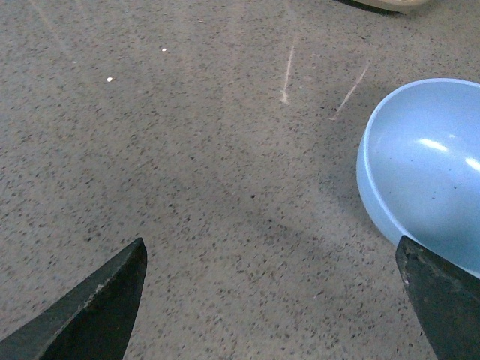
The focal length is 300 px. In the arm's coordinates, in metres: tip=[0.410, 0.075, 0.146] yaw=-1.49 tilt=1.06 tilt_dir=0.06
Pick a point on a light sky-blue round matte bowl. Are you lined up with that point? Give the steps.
Light sky-blue round matte bowl: at (418, 159)
Spot straight below the gripper: (243, 301)
Error right in the picture: about 0.140 m
Error up in the picture: about 0.109 m
Picture right, in the arm's axes = (cos(yaw), sin(yaw)) = (cos(-1.49), sin(-1.49)) = (0.081, -0.997)
Picture up, in the arm's axes = (-sin(yaw), cos(yaw)) = (0.997, 0.081)
Move = error right * picture right + error up * picture up = 0.140 * (0.081, -0.997) + 0.109 * (0.997, 0.081) = (0.120, -0.131) m
Target = tip + move = (0.410, 0.075) + (0.120, -0.131) = (0.530, -0.056) m
Length of the move = sqrt(0.120^2 + (-0.131)^2) = 0.178 m
Lined up (within 0.02 m)? 0.178 >= 0.02, so no
